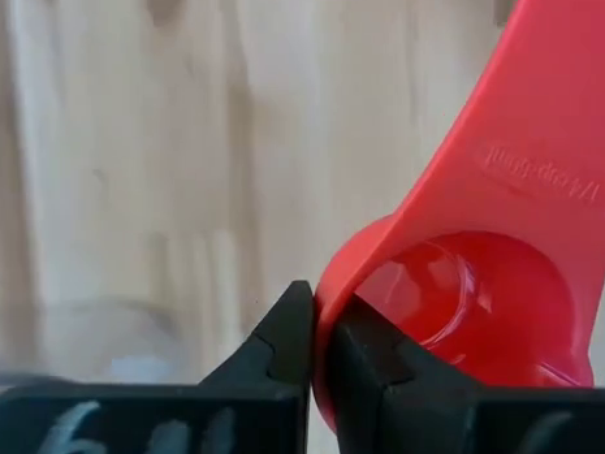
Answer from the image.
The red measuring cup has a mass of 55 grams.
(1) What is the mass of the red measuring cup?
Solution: The red measuring cup has a mass of 55 grams.
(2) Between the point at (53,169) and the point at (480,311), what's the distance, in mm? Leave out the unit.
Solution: 175
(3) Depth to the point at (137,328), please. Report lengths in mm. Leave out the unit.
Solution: 188
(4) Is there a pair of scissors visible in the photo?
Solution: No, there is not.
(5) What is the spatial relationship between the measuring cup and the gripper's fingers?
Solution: The rim of the measuring cup is between the gripper's fingers.
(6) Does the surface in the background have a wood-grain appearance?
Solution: Yes, it does.
